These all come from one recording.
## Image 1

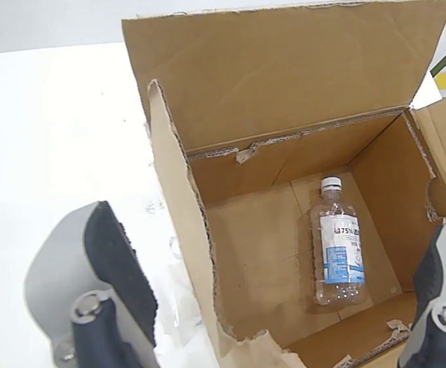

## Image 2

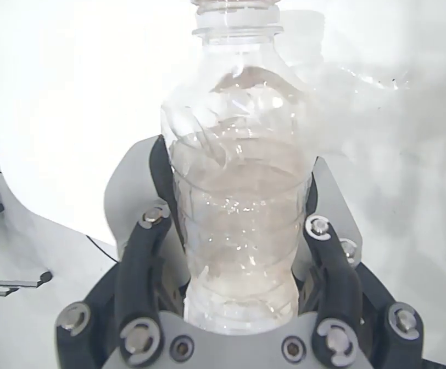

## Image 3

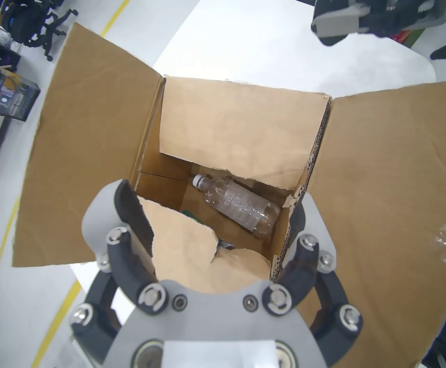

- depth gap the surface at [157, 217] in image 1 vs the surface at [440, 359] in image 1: 381 mm
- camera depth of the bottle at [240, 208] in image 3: 313 mm
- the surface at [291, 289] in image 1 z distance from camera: 422 mm
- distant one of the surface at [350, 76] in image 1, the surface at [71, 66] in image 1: the surface at [71, 66] in image 1
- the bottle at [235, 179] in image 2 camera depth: 91 mm
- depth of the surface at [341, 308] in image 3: 64 mm
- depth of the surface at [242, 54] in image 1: 251 mm
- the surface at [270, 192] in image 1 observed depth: 472 mm
